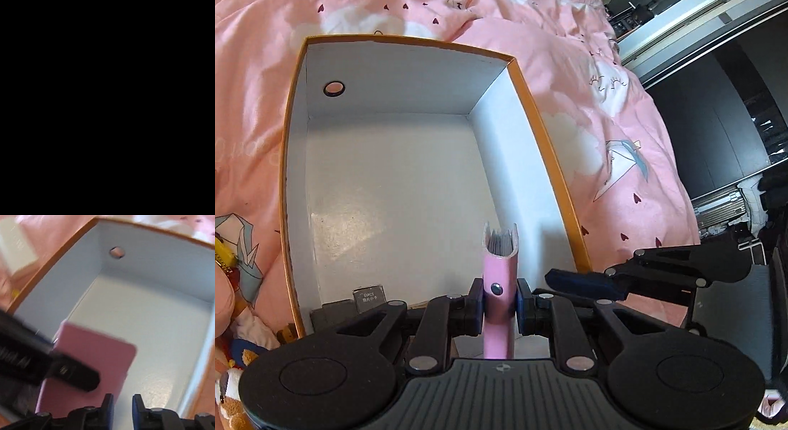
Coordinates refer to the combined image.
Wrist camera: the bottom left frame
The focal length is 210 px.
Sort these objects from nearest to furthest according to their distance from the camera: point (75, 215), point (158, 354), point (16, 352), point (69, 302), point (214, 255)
point (16, 352) < point (214, 255) < point (158, 354) < point (69, 302) < point (75, 215)

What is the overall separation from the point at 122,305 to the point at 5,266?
0.245 metres

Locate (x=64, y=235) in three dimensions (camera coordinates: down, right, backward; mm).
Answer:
(-181, -90, -414)

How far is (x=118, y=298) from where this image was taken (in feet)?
1.195

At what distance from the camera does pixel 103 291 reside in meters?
0.376

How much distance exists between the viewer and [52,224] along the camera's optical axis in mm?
414

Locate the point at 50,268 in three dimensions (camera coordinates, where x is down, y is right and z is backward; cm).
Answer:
(-7.2, -7.5, -27.3)

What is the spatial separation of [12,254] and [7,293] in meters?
0.077

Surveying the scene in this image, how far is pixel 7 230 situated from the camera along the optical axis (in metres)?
0.389

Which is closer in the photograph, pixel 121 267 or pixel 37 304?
pixel 37 304

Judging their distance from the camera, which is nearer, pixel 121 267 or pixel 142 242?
pixel 142 242

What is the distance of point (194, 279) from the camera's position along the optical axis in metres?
0.317

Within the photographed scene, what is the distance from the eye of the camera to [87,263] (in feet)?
1.150

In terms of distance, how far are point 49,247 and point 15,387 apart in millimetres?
287

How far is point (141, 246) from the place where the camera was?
0.320 metres

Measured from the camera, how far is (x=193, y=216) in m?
0.450

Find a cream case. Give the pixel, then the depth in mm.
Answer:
(12, 241), 382 mm

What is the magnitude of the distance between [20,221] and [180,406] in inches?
18.86
